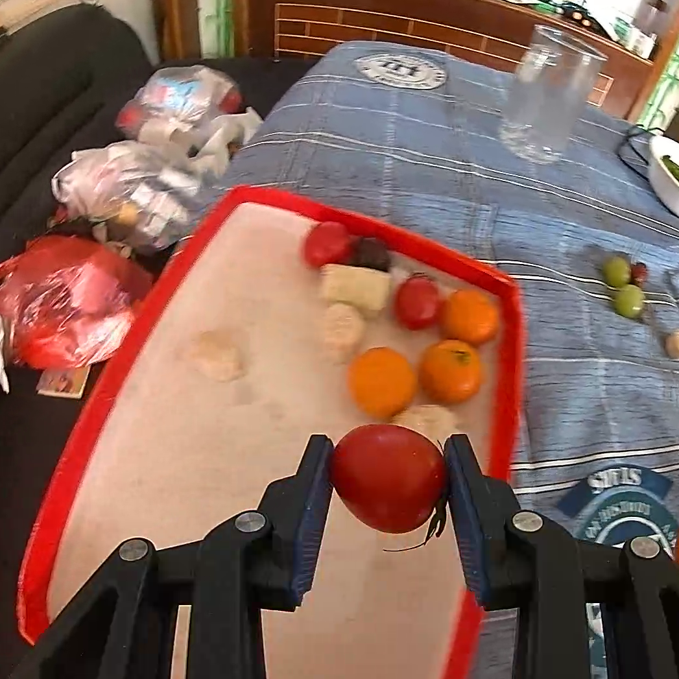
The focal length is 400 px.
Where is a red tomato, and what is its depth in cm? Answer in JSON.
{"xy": [387, 471], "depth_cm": 10.3}
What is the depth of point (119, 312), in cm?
49.3
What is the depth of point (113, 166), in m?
0.528
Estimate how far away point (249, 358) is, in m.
0.212
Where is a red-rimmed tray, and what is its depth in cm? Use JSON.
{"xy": [369, 665], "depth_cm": 14.6}
